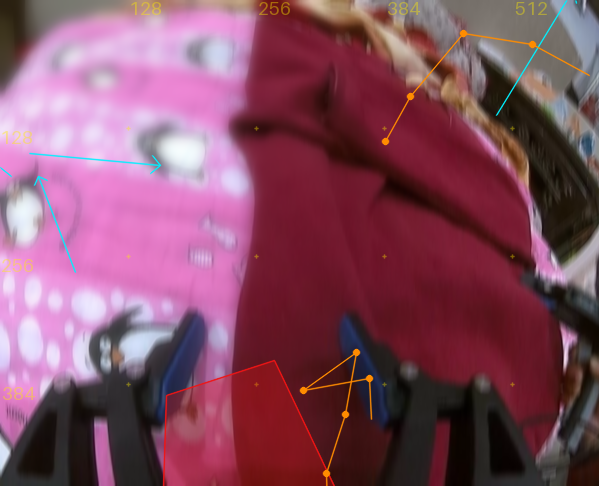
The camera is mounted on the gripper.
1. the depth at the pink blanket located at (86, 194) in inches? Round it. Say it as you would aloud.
Five inches
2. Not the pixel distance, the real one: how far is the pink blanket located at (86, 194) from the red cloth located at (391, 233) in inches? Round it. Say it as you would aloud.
Eight inches
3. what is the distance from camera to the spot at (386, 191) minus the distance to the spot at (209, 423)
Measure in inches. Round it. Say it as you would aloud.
Four inches
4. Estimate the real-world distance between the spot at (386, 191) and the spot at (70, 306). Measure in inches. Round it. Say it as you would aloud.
Nine inches
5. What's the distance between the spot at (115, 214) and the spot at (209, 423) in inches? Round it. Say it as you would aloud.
Five inches
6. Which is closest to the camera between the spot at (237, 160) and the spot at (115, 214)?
The spot at (115, 214)
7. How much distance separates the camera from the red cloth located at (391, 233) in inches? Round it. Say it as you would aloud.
Seven inches
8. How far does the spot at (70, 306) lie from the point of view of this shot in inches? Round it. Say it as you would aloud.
Four inches
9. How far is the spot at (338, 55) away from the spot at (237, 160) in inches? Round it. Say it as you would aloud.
Six inches
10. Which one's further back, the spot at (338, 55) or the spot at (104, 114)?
The spot at (338, 55)
